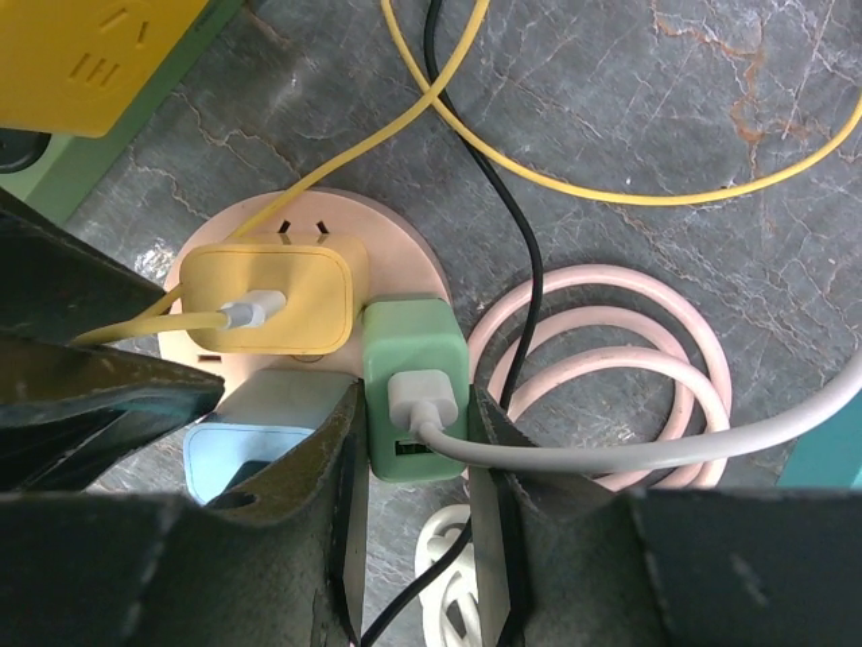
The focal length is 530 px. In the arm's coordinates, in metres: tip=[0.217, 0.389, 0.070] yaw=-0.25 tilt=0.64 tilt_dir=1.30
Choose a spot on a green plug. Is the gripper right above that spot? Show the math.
Green plug: pixel (411, 356)
Where the gripper would land: (421, 398)
Offset right in the picture ≈ -0.003 m
Offset up in the picture ≈ 0.018 m
Picture right, in the arm's axes = (cos(yaw), sin(yaw)) = (cos(-0.25), sin(-0.25)) = (0.969, -0.247)
Picture up, in the arm's axes = (-sin(yaw), cos(yaw)) = (0.247, 0.969)
Move = offset right × picture right + offset up × picture up = -0.003 × (0.969, -0.247) + 0.018 × (0.247, 0.969) = (0.002, 0.018) m
Target = tip + move = (0.217, 0.389) + (0.002, 0.018) = (0.219, 0.407) m
Length of the move = √(0.002² + 0.018²) = 0.018 m
Lined up (within 0.02 m)? 0.018 < 0.02, so yes
